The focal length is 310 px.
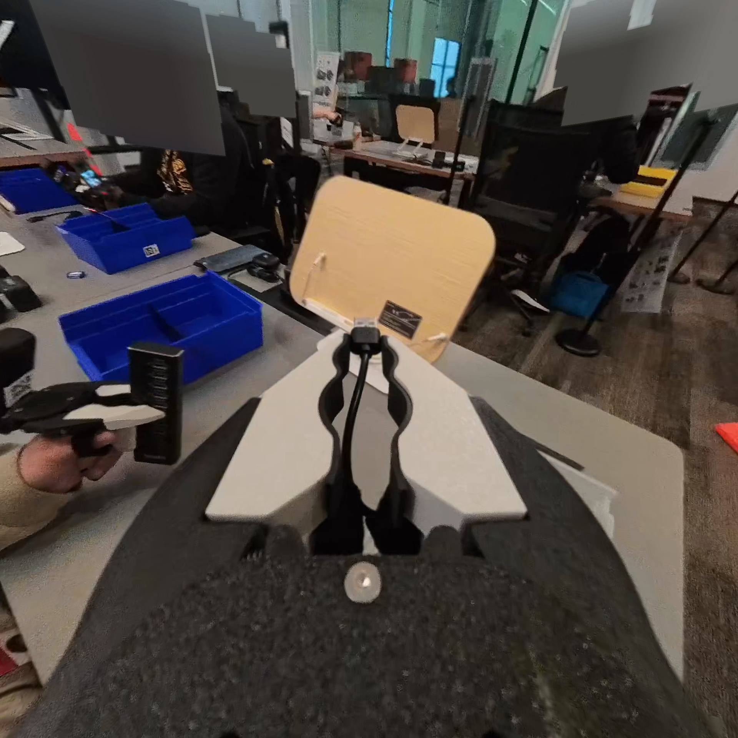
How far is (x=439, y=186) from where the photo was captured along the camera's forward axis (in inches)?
87.24

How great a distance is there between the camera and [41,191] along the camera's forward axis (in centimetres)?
119.8

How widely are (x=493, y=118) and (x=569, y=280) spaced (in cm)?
110.3

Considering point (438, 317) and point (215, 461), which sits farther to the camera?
point (438, 317)

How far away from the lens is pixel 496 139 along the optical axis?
1.382 metres

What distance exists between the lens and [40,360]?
61.3 centimetres

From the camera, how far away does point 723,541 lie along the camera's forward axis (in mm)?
1071

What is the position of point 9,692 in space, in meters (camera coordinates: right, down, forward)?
(-0.337, 0.303, 0.290)

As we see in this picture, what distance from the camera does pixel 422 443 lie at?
0.260 ft

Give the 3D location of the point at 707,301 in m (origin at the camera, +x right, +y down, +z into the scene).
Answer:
(2.567, -0.514, 2.346)

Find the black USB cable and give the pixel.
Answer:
(354, 399)

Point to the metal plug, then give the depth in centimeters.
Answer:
[364,322], 14.9 centimeters

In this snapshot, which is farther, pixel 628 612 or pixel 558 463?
pixel 558 463

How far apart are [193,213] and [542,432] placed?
1298 millimetres

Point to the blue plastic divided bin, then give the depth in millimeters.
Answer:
(167, 316), 681 millimeters

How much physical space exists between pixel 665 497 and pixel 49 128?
453.8 cm

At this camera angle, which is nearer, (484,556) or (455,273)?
(484,556)

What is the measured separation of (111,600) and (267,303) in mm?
812

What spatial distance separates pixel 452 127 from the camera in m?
2.582

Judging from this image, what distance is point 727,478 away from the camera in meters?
1.246
